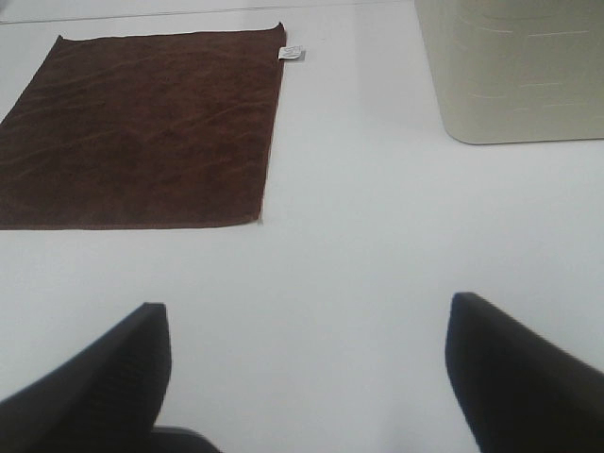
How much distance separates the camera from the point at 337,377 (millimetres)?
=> ~341 mm
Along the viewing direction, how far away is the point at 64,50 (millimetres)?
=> ~644 mm
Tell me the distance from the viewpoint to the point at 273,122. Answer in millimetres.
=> ~521 mm
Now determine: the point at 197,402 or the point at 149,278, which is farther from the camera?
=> the point at 149,278
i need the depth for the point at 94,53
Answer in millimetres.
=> ~633 mm
